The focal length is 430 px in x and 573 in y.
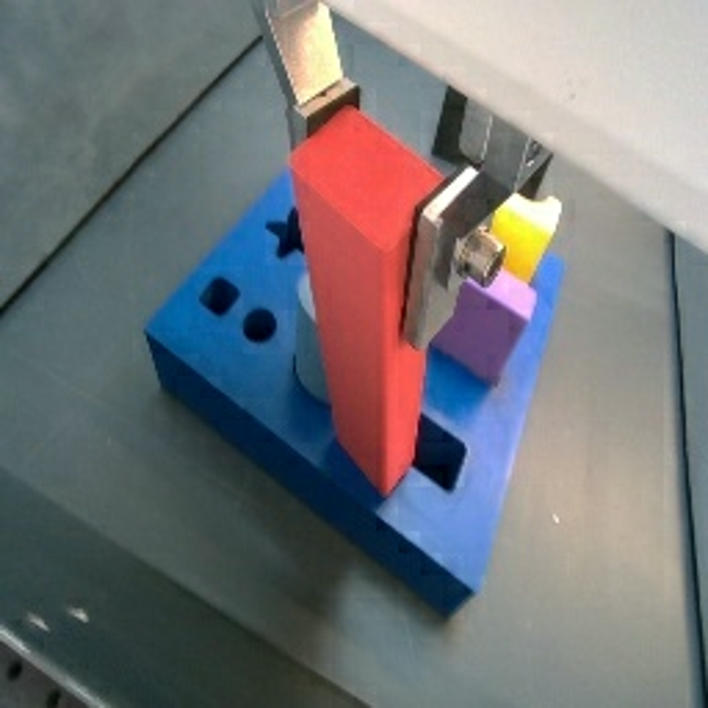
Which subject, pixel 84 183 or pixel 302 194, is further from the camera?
pixel 84 183

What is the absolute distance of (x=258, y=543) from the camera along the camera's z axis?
10.55 inches

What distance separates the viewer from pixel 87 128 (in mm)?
376

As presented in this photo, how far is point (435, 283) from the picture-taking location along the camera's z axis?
0.114 m

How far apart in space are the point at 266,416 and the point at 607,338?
31.7cm

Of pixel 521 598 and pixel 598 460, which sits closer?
pixel 521 598

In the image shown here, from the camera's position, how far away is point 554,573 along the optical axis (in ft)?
0.932

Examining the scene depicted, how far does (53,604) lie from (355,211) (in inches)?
9.58

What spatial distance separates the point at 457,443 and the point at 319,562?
101mm

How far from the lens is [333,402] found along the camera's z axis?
8.00 inches

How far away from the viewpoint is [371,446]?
19.4cm

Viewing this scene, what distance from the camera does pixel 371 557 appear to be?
0.885ft

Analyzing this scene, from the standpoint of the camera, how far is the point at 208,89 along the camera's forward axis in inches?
19.32

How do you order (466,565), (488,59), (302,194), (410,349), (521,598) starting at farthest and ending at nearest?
(521,598), (466,565), (410,349), (302,194), (488,59)

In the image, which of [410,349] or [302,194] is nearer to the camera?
[302,194]

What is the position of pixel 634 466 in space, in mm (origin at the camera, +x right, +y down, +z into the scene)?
(223, 63, 331)

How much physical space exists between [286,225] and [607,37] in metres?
0.285

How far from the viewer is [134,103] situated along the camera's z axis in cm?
41.1

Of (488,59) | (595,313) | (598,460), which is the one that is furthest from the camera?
(595,313)

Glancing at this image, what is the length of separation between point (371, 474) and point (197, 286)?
6.09 inches

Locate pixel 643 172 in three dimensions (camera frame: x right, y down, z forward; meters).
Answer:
(0.046, -0.021, 0.066)

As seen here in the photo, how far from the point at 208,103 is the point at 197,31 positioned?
5.9 centimetres

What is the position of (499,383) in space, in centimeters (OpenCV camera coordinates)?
(10.2, 1.3, 28.6)
